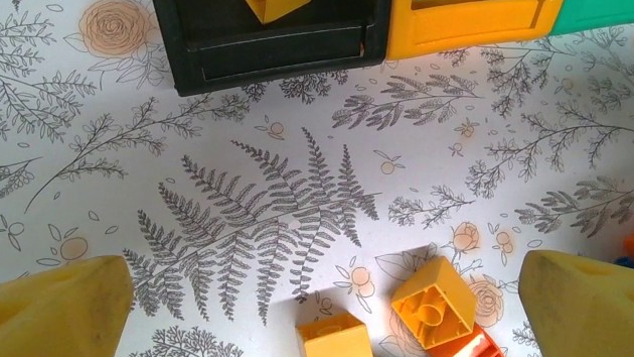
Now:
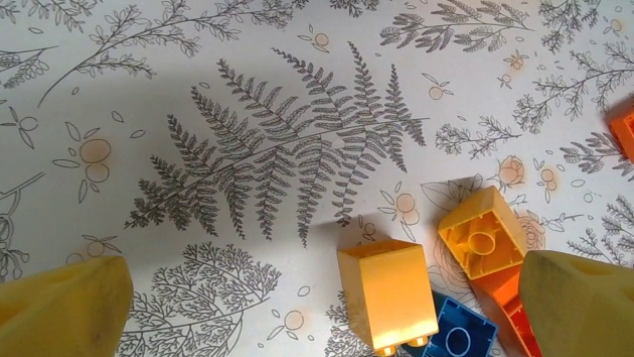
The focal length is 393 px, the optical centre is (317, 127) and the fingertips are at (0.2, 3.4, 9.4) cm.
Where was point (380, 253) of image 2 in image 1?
[326, 334]
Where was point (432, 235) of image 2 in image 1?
[387, 306]
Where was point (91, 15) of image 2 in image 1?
[70, 126]
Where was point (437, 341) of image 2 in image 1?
out of view
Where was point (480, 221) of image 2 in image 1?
[426, 294]
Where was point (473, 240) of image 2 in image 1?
[423, 311]
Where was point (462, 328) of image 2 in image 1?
out of view
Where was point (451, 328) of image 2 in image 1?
out of view
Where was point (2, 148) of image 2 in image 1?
out of view
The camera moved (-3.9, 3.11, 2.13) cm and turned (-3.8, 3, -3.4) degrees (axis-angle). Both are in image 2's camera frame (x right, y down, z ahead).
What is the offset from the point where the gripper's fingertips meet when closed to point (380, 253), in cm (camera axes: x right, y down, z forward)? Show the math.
In image 1: (326, 334)
Lens distortion: small
Corrected for the turn = (326, 334) rotated by (3.8, -3, 3.4) degrees = (294, 302)
Shift in x = 294 - 380 = -86 px
Pixels from centre = 294 - 317 = -23 px
Depth = (focal length · move right - pixels from centre · move ahead) / shift = (393 · (-3.9) - (-23) · 2.13) / (-86) = (-1532.7 - (-48.99)) / (-86) = -1483.71 / (-86) = 17.3 cm
Right of the camera = (x - centre x) · depth / focal length = (380 - 317) · 17.3 / 393 = 2.8 cm
Down from the camera = (y - centre y) · depth / focal length = (253 - 127) · 17.3 / 393 = 5.5 cm
Offset = (right, down, depth) - fingertips = (2.8, 5.5, 17.3) - (0.2, 3.4, 9.4) = (2.6, 2.1, 7.9) cm
Would the fingertips close on that exact spot? no
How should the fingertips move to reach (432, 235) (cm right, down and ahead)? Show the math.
In image 1: (387, 306)
Lens distortion: small
Corrected for the turn = (387, 306) rotated by (3.8, -3, 3.4) degrees = (355, 277)
Shift in x = 355 - 432 = -77 px
Pixels from centre = 355 - 317 = 38 px
Depth = (focal length · move right - pixels from centre · move ahead) / shift = (393 · (-3.9) - 38 · 2.13) / (-77) = (-1532.7 - 80.94) / (-77) = -1613.64 / (-77) = 21.0 cm
Right of the camera = (x - centre x) · depth / focal length = (432 - 317) · 21.0 / 393 = 6.1 cm
Down from the camera = (y - centre y) · depth / focal length = (235 - 127) · 21.0 / 393 = 5.8 cm
Offset = (right, down, depth) - fingertips = (6.1, 5.8, 21.0) - (0.2, 3.4, 9.4) = (5.9, 2.4, 11.6) cm
Would the fingertips close on that exact spot? no
